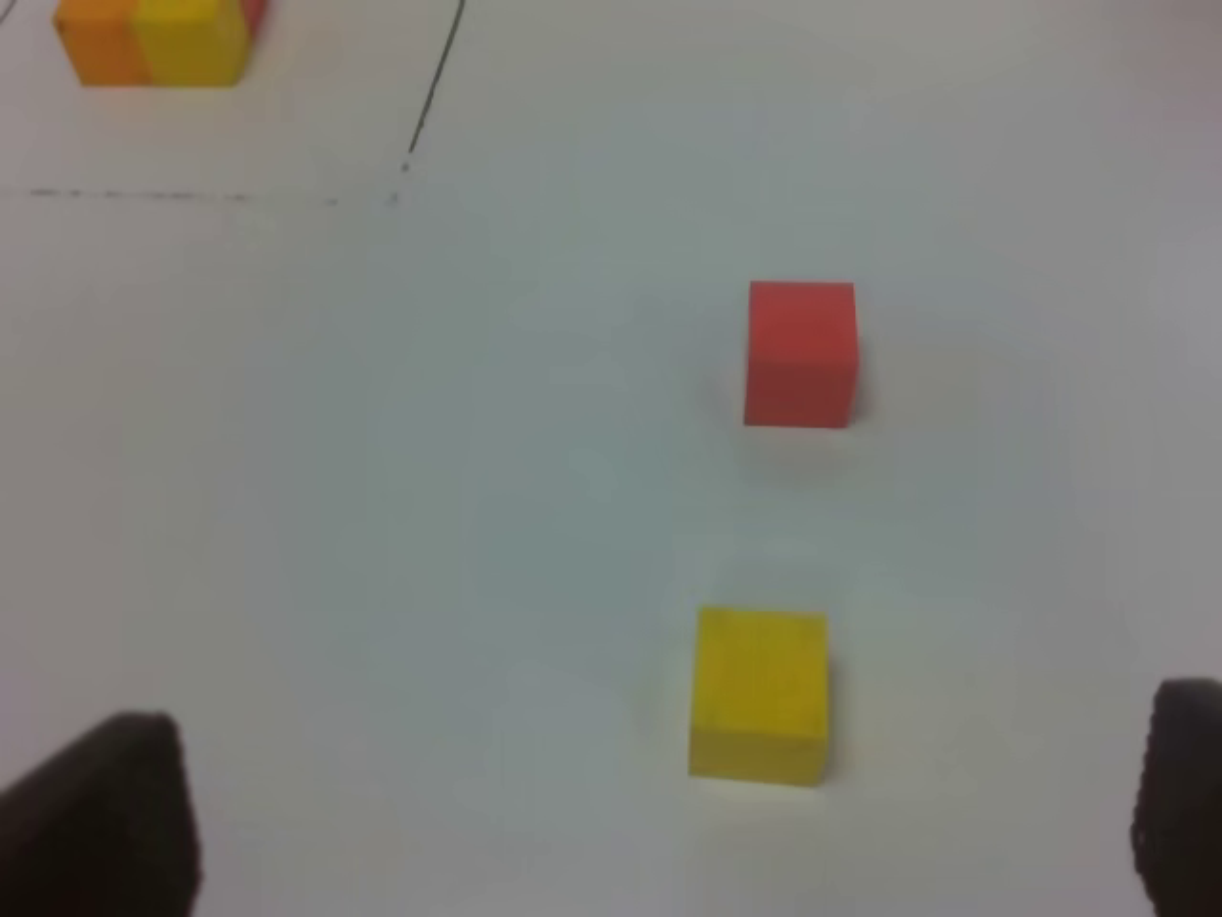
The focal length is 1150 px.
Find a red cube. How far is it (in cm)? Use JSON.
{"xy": [800, 352], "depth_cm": 42.8}
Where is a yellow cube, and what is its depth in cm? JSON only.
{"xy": [760, 696], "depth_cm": 34.5}
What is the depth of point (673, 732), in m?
0.373
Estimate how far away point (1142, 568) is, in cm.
40.5
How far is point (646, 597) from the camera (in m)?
0.405
